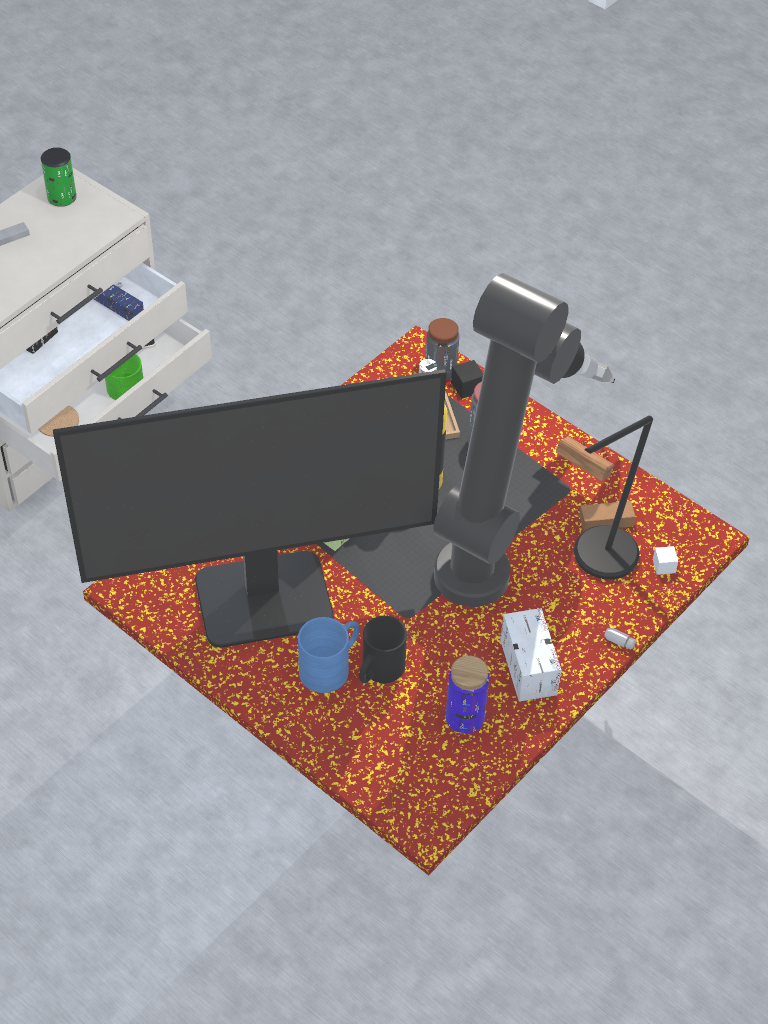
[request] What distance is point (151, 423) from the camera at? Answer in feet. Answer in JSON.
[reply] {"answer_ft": 8.6}
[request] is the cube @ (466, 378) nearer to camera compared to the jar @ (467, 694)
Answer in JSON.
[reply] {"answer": false}
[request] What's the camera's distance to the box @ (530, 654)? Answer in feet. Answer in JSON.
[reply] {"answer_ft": 9.5}
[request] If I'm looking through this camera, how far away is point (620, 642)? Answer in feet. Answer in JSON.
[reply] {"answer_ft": 9.8}
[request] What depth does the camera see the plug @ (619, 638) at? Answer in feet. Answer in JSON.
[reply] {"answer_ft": 9.8}
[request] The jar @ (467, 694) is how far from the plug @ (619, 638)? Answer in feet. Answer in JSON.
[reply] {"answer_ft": 1.1}
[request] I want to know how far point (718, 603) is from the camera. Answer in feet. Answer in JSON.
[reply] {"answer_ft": 13.2}
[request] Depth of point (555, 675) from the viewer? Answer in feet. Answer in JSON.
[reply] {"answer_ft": 9.5}
